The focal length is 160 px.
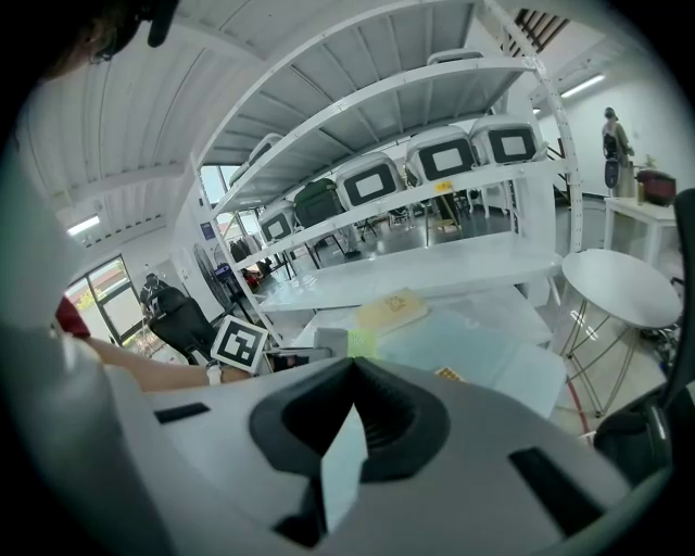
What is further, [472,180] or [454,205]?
[454,205]

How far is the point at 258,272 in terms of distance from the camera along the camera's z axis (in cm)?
438.3

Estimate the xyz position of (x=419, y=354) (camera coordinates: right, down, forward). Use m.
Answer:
(0.163, 0.188, 0.387)

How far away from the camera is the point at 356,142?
87.6cm

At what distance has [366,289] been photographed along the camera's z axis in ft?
2.874

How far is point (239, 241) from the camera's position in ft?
13.285

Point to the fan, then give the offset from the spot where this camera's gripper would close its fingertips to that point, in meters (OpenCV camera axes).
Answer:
(359,343), offset (0.017, 0.087, 0.248)

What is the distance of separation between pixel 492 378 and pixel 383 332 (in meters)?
0.319

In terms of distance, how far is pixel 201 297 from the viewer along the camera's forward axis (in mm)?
3018

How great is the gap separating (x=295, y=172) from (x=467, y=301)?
128.9 centimetres

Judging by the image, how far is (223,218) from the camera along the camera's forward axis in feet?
12.373

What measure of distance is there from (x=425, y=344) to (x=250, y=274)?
4.968m

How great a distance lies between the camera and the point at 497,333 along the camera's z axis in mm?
330

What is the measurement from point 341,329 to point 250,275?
4.875m

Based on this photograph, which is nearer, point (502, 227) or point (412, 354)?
point (412, 354)

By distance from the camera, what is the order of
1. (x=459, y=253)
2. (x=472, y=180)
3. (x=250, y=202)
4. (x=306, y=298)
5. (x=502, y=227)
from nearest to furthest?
(x=472, y=180) → (x=459, y=253) → (x=306, y=298) → (x=250, y=202) → (x=502, y=227)

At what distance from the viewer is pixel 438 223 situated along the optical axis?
2.264 meters

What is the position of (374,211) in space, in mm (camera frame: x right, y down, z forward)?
(72, -270, 614)
